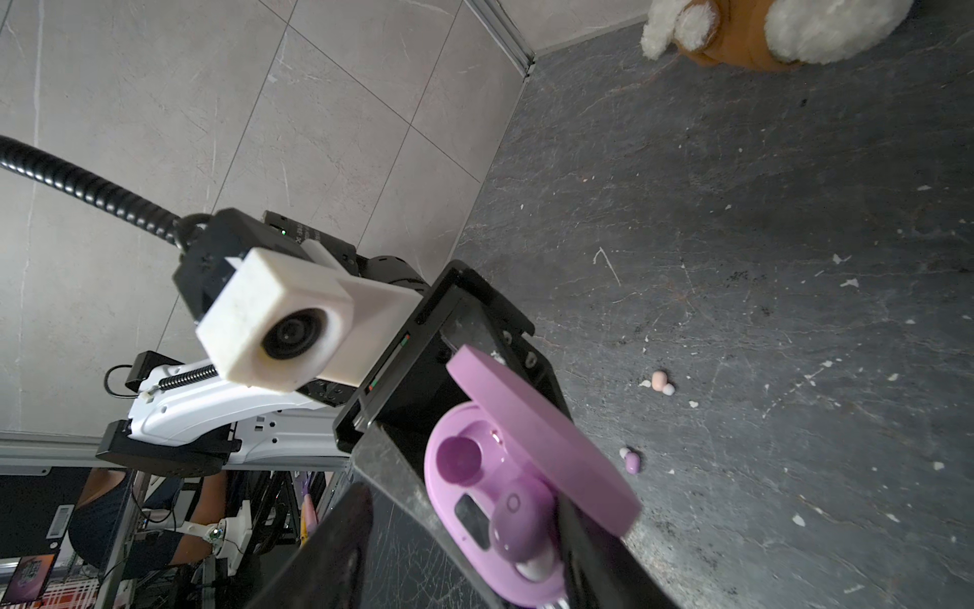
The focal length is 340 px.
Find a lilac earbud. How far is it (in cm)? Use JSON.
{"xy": [522, 516], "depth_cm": 9.5}
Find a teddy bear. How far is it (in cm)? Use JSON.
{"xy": [759, 34], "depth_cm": 35.6}
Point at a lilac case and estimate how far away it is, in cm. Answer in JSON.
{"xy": [569, 470], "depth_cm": 8.1}
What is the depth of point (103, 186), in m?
0.12
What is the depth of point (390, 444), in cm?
13.5
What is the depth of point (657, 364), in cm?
40.6
